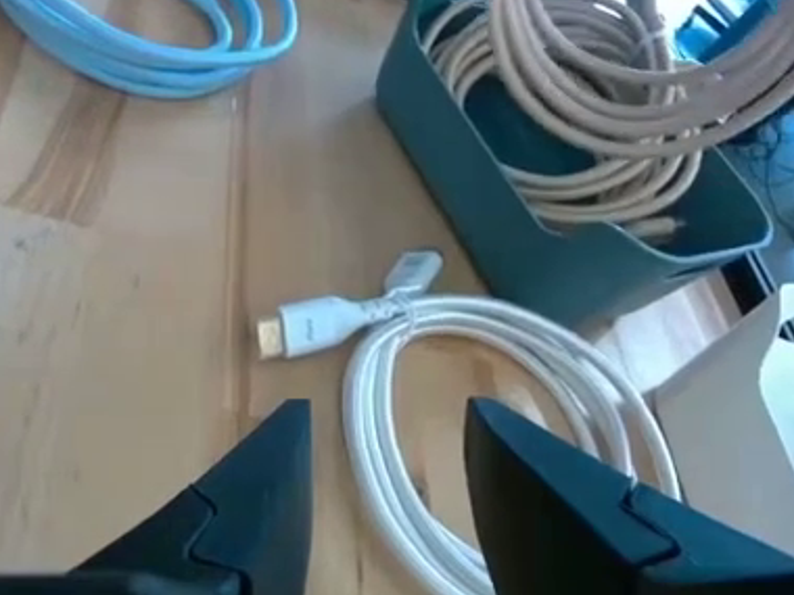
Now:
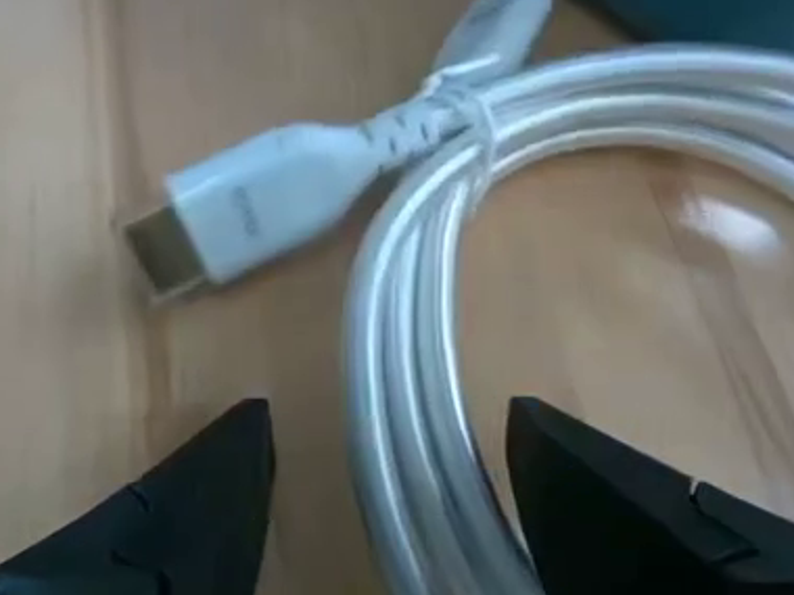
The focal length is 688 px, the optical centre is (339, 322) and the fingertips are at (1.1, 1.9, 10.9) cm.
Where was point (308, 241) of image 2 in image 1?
[329, 347]
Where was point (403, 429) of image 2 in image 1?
[372, 446]
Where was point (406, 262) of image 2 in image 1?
[372, 366]
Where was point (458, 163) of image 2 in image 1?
[398, 328]
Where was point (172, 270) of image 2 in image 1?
[272, 348]
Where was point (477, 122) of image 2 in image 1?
[409, 312]
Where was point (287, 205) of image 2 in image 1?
[326, 330]
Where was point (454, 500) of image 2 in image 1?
[399, 494]
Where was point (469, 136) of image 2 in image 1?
[404, 318]
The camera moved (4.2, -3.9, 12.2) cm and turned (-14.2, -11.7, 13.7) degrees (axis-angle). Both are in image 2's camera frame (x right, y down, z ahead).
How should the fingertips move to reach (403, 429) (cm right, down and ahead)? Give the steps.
Match in image 1: (372, 446)
Lens distortion: small
Without the rotation = (372, 446) rotated by (14.2, 11.7, -13.7) degrees = (523, 248)
Shift in y = 248 − 429 = -181 px
Pixels from centre = 248 − 322 = -74 px
Depth = (focal length × move down − pixels from centre × move ahead) / shift = (688 × (-3.9) − (-74) × 12.2) / (-181) = (-2683.2 − (-902.8)) / (-181) = -1780.4 / (-181) = 9.8 cm
Right of the camera = (x − centre x) × depth / focal length = (403 − 339) × 9.8 / 688 = 0.9 cm
Down from the camera = (y − centre y) × depth / focal length = (429 − 322) × 9.8 / 688 = 1.5 cm
From the fingertips = (right, down, depth) − fingertips = (0.9, 1.5, 9.8) − (1.1, 1.9, 10.9) = (-0.2, -0.4, -1.1) cm
Between the fingers? yes
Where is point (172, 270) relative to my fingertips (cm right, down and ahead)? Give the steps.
Match in image 1: (272, 348)
Lens distortion: small
Without the rotation = (272, 348) rotated by (14.2, 11.7, -13.7) degrees = (400, 175)
Shift in x = 400 − 172 = 228 px
Pixels from centre = 400 − 339 = 61 px
Depth = (focal length × move right − pixels from centre × move ahead) / shift = (688 × 4.2 − 61 × 12.2) / 228 = (2889.6 − 744.2) / 228 = 2145.4 / 228 = 9.4 cm
Right of the camera = (x − centre x) × depth / focal length = (172 − 339) × 9.4 / 688 = -2.3 cm
Down from the camera = (y − centre y) × depth / focal length = (270 − 322) × 9.4 / 688 = -0.7 cm
From the fingertips = (right, down, depth) − fingertips = (-2.3, -0.7, 9.4) − (1.1, 1.9, 10.9) = (-3.4, -2.6, -1.5) cm
Between the fingers? no
